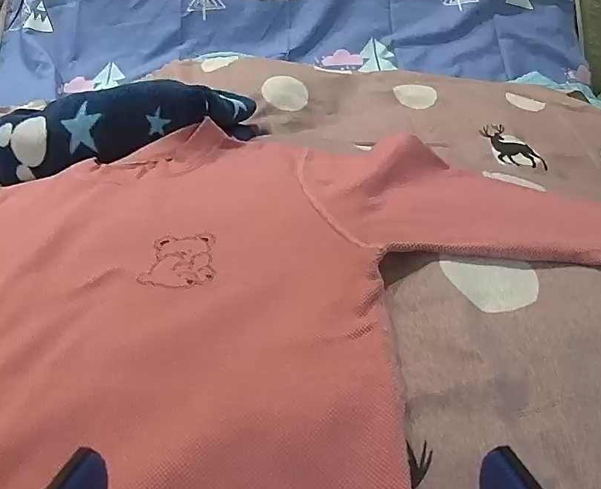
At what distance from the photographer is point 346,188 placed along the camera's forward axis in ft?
1.141

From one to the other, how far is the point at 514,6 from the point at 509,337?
1.099 metres

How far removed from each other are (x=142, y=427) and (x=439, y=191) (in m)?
0.274

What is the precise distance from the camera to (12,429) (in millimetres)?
186

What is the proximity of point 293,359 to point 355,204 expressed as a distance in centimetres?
14.5

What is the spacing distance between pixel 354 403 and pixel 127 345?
0.126 m

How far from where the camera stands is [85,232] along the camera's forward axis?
1.062 ft

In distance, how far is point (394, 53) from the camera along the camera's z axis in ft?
3.226

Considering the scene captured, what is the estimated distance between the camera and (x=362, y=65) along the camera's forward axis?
984 millimetres

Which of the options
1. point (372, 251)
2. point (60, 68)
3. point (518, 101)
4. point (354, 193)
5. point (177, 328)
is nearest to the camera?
point (177, 328)

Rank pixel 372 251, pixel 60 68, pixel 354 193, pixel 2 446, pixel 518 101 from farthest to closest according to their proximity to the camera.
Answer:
pixel 60 68, pixel 518 101, pixel 354 193, pixel 372 251, pixel 2 446

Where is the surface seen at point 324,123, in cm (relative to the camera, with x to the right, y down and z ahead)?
(3.4, -17.2, 63.4)

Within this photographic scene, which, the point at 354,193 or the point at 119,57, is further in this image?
the point at 119,57

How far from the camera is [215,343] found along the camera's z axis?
0.234m

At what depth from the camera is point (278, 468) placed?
0.581 feet

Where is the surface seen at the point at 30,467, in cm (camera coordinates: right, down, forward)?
(-13.0, 10.1, 17.0)

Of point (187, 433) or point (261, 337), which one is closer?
point (187, 433)

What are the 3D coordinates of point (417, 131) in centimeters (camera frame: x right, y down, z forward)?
(16.2, -16.1, 61.5)

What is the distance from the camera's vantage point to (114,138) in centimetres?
43.0

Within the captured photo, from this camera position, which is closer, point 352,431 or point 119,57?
point 352,431

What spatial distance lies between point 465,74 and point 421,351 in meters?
0.928

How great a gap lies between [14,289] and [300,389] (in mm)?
216

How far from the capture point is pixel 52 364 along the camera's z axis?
0.731 feet
